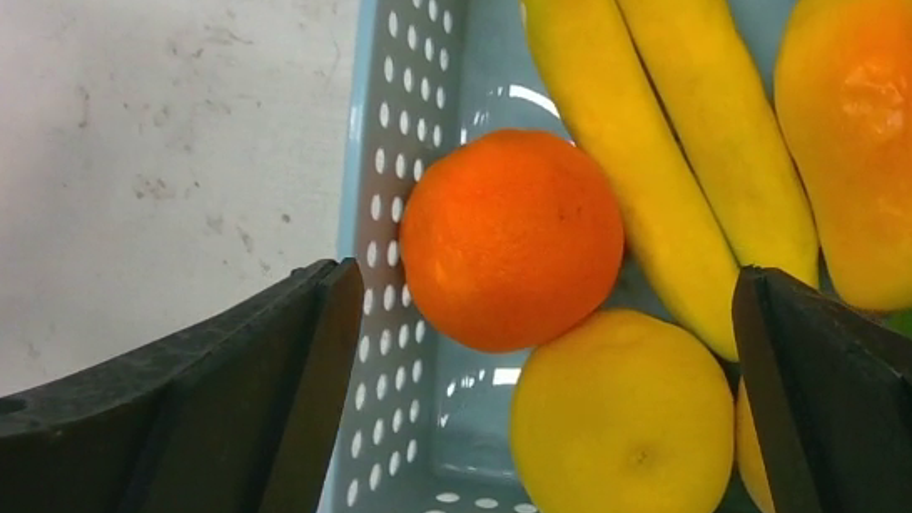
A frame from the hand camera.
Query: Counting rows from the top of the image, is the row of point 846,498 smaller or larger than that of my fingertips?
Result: larger
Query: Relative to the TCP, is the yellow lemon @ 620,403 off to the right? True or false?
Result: true
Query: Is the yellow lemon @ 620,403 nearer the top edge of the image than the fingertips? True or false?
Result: false
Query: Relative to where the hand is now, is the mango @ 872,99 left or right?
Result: right
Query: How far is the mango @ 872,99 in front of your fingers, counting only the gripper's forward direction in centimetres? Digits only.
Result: 8.7
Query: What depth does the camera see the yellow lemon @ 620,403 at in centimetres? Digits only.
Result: 21.9
